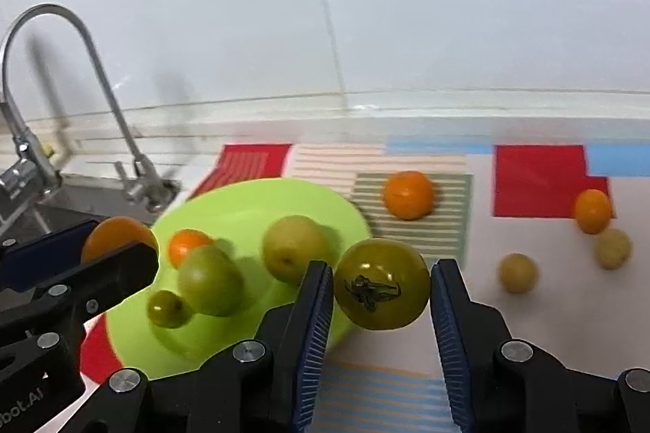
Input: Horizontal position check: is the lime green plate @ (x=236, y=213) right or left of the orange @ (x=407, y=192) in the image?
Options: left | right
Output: left
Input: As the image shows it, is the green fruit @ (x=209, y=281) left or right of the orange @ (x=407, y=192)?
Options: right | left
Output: left
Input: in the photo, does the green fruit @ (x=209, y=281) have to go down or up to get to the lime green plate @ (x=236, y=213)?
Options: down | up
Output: up
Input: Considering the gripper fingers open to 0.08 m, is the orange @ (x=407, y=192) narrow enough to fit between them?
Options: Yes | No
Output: Yes
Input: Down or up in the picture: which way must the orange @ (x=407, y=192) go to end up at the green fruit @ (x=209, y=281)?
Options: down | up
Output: down
